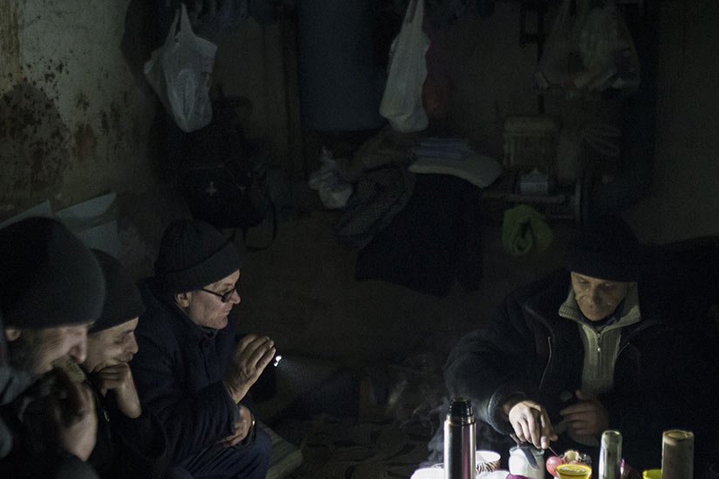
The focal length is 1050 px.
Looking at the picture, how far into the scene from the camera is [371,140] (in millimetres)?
5868

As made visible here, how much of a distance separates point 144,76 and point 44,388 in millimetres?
3089

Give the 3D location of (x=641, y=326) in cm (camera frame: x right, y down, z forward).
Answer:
(115, 36, 434)

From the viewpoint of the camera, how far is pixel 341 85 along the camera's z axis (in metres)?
5.60

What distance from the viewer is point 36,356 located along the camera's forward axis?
281cm

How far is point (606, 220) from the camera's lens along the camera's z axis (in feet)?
14.2

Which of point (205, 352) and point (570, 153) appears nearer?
point (205, 352)

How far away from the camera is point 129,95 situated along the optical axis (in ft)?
18.4

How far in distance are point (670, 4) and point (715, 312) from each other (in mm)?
1616

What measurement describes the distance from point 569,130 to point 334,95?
4.22 ft

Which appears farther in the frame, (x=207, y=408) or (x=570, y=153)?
(x=570, y=153)

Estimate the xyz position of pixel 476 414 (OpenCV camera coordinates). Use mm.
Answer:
(471, 704, 4233)

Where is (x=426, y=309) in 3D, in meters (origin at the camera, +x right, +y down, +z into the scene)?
(0.40, 0.42, 6.31)

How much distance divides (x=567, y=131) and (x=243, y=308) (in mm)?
2280

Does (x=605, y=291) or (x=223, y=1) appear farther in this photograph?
(x=223, y=1)

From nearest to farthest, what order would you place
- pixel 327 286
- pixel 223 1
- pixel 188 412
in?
1. pixel 188 412
2. pixel 223 1
3. pixel 327 286

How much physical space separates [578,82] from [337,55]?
1.25m

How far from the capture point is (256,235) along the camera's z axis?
6.46 metres

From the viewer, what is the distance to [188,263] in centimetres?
414

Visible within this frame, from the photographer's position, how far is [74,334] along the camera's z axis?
114 inches

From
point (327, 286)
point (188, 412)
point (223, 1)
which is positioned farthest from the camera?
point (327, 286)

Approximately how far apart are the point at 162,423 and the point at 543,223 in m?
2.57

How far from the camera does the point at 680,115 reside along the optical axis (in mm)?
5653
